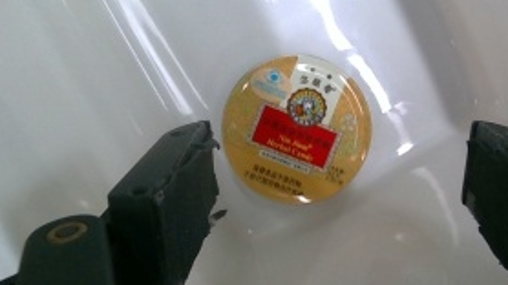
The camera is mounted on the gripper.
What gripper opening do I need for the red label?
Just about 0.6 inches.
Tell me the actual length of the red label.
That's around 1.5 inches.
